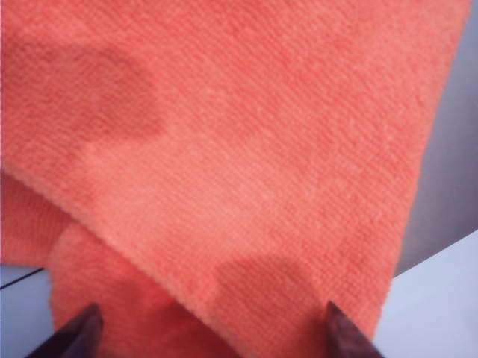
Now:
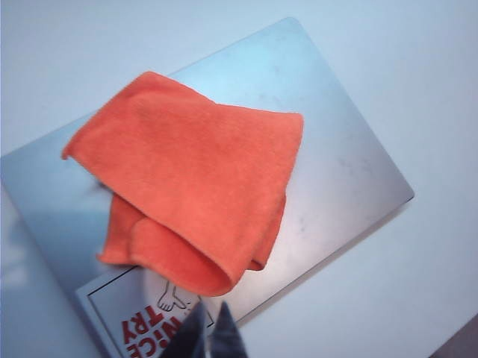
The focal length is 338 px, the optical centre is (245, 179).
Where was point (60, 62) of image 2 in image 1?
out of view
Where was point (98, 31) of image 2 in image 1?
out of view
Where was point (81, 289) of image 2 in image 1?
out of view
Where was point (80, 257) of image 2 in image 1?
out of view
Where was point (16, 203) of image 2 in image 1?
out of view
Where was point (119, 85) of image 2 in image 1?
out of view
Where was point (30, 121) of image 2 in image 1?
out of view
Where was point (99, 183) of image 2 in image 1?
out of view
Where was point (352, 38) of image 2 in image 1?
out of view
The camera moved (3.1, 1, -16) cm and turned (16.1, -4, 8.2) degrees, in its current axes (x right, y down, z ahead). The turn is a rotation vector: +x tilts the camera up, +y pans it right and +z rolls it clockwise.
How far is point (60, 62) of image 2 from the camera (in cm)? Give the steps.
Same point in image 1: out of view, so can't triangulate
Depth by eye ≈ 34.1 cm
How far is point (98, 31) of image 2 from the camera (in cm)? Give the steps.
Same point in image 1: out of view, so can't triangulate
Depth by eye ≈ 35.4 cm
